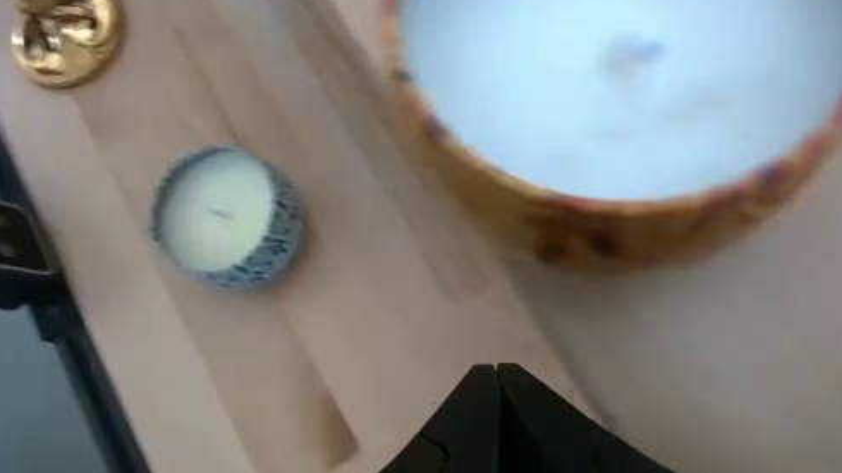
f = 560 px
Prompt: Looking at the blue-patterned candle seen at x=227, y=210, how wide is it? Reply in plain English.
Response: 0.066 m wide.

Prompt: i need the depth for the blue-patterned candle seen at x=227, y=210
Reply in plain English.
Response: It's 0.242 m away.

